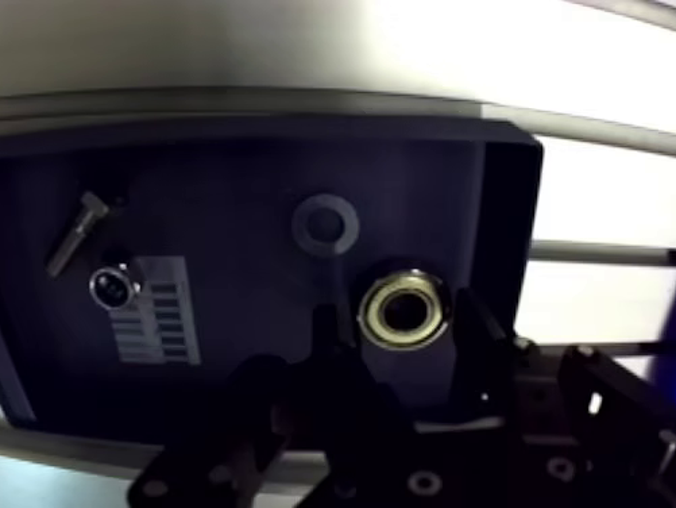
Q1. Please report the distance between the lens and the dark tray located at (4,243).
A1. 172 mm.

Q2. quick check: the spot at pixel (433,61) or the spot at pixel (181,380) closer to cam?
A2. The spot at pixel (433,61).

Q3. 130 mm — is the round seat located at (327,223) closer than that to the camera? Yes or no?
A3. No.

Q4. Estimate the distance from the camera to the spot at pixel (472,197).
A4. 176 mm.

